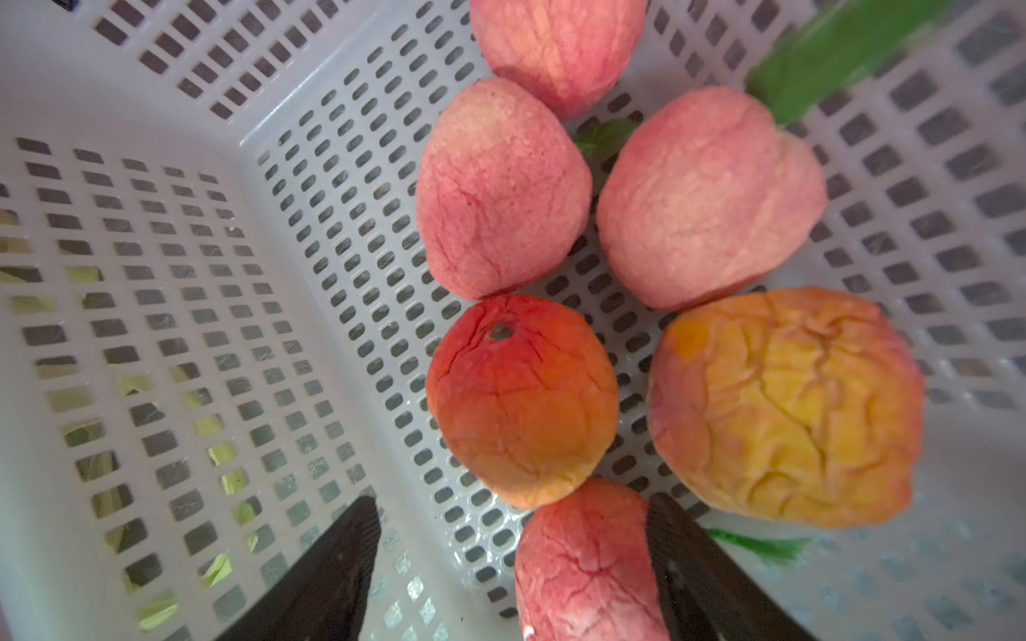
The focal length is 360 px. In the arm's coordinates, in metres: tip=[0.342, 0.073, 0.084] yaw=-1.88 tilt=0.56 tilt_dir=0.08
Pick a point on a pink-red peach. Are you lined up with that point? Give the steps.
Pink-red peach: pixel (589, 566)
Spot straight below the gripper: (522, 490)
Error right in the image ≈ 0.020 m
Error up in the image ≈ -0.021 m
Image right, in the arm's axes = (cos(yaw), sin(yaw)) = (cos(-1.88), sin(-1.88)) = (-0.304, -0.953)
Image up, in the arm's axes = (-sin(yaw), cos(yaw)) = (0.953, -0.304)
Move = error right · image right + error up · image up = 0.020 · (-0.304, -0.953) + (-0.021) · (0.953, -0.304) = (-0.026, -0.013) m
Target = tip + move = (0.342, 0.073) + (-0.026, -0.013) = (0.316, 0.060) m
Length of the move = √((-0.026)² + (-0.013)²) = 0.029 m
Lined up (within 0.02 m)? 0.029 ≥ 0.02, so no
